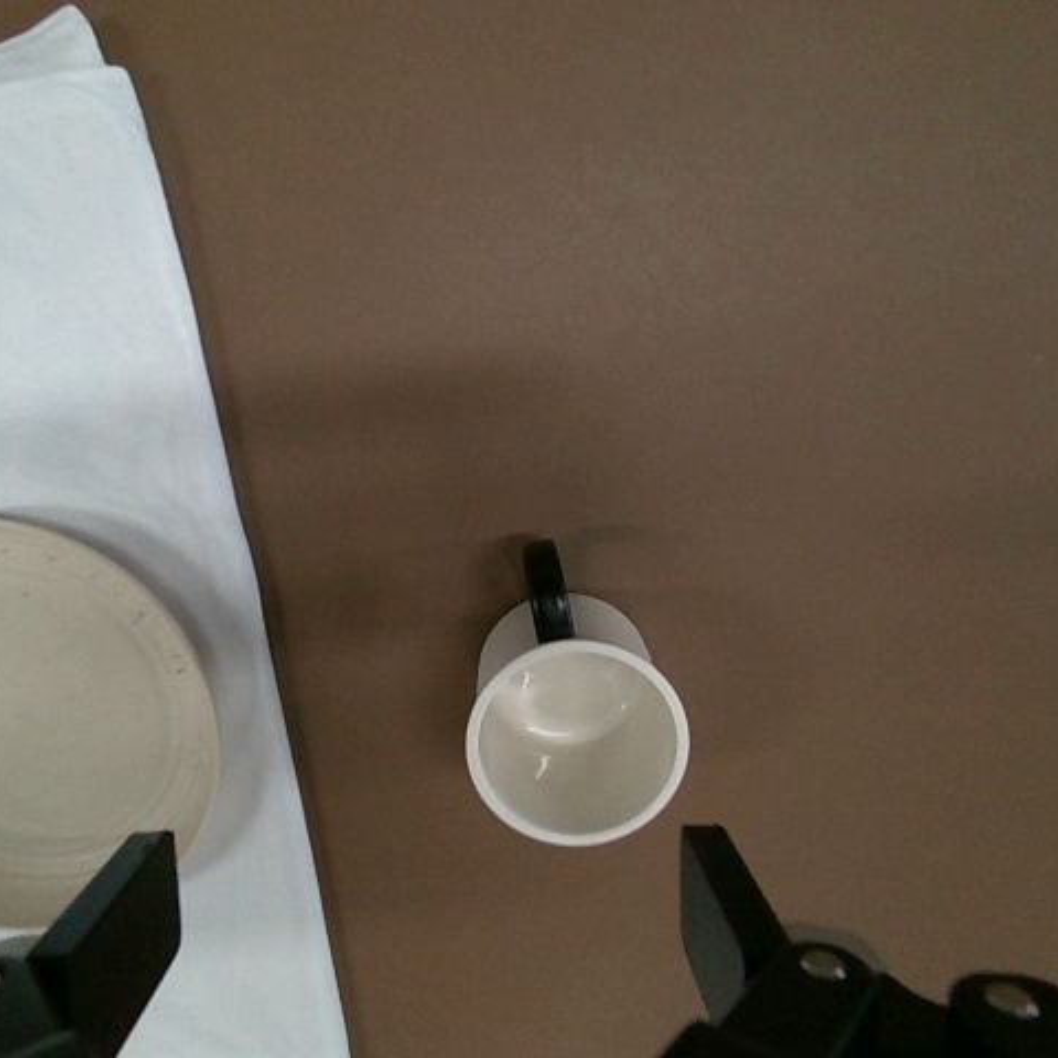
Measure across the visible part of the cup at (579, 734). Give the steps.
Physical size ~ 10.7 cm
Edges: (487, 640), (656, 813)
Size in the image = sqrt((656 - 487)**2 + (813 - 640)**2) = 242 px
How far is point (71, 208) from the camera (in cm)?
38.9
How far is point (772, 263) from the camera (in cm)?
39.2
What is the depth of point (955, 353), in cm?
39.9
